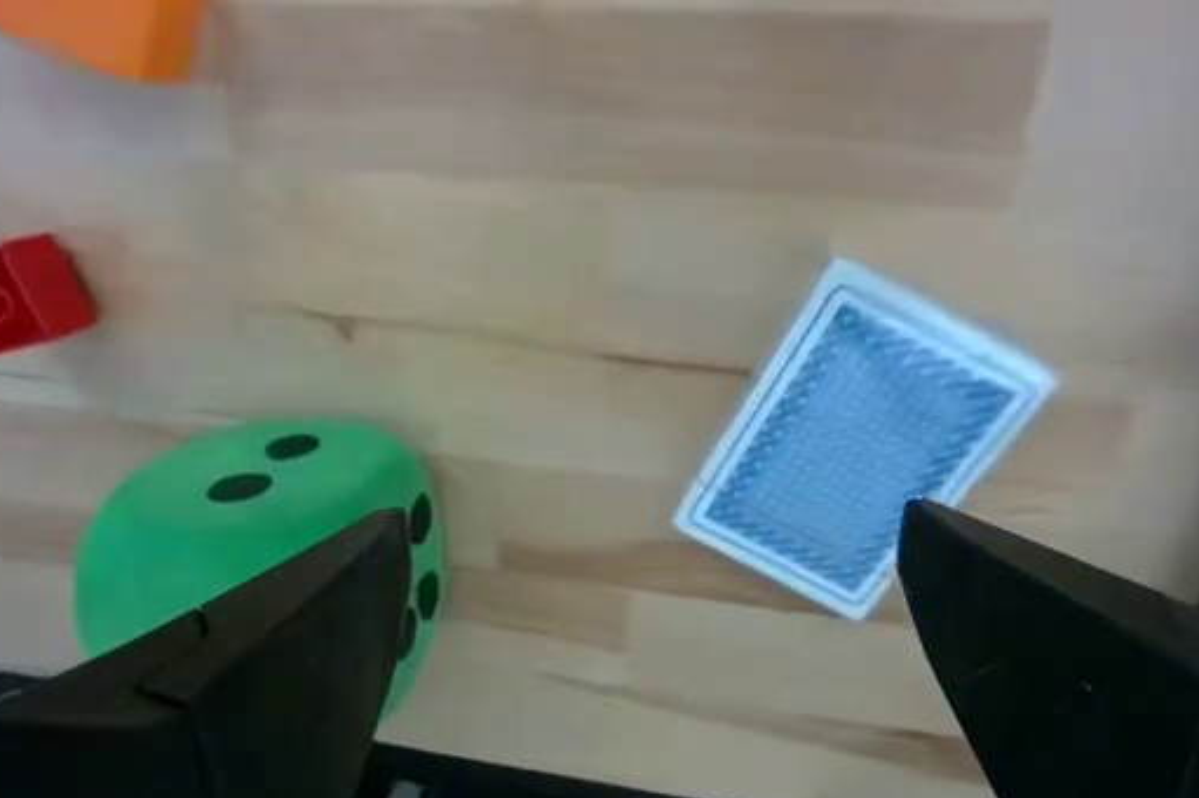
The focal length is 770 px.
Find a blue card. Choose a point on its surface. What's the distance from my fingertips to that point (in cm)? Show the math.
Where the fingertips would meet: at (674, 548), depth ≈ 10.9 cm
Blue card: at (862, 435), depth ≈ 21.1 cm
Ahead = object depth - fingertip depth = 21.1 - 10.9 = 10.2 cm
Right of the fingertips ≈ 6.2 cm
Down from the fingertips ≈ -1.4 cm
Total distance = sqrt(ahead^2 + right^2 + down^2) = sqrt(10.2^2 + 6.2^2 + (-1.4)^2) = 12.0 cm
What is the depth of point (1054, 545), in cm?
23.4
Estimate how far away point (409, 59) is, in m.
0.209
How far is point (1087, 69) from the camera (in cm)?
18.2
